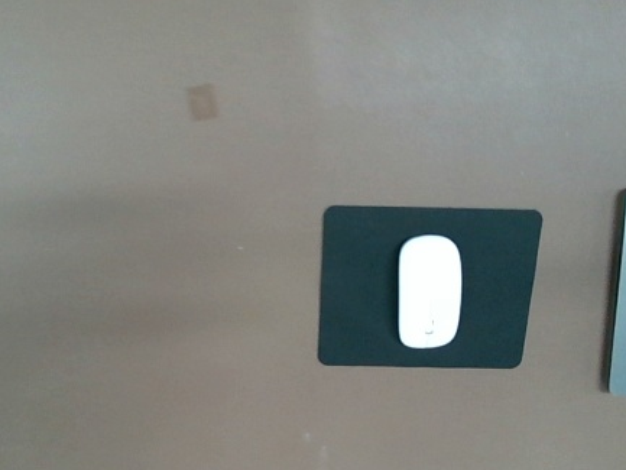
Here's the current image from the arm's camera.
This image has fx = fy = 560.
how wide would u say the mouse is
I need it in inches. Just the number.
2.4
What size is the mouse along its longest edge in inches? Just the number.
4.4
The mouse — depth in inches? Just the number.
21.0
